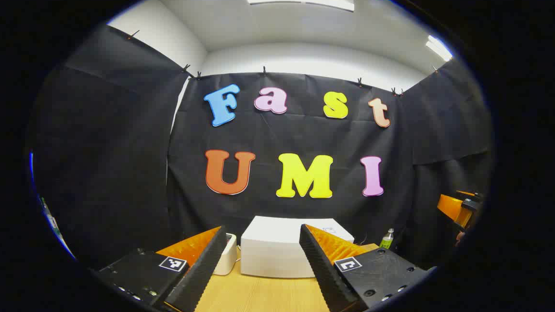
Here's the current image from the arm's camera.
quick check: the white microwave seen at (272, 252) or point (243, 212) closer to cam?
The white microwave seen at (272, 252).

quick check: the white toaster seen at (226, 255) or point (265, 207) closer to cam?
The white toaster seen at (226, 255).

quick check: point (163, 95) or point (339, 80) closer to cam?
Point (163, 95).

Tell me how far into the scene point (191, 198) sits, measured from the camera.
Around 80.8 cm.

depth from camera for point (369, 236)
Around 75.8 cm.

